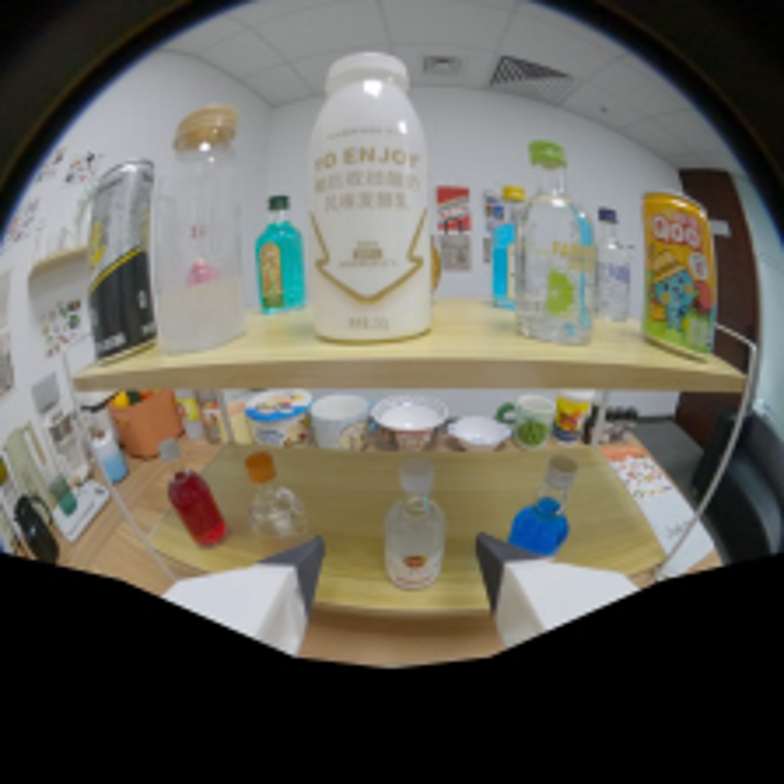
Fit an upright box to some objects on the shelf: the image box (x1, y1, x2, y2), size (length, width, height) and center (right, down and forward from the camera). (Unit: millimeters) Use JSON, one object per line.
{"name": "clear glass bottle", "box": [385, 458, 444, 588], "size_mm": [34, 24, 100], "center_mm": [14, 90, 169]}
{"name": "clear bottle with orange cap", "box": [245, 452, 308, 539], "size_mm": [38, 20, 98], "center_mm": [-74, 90, 180]}

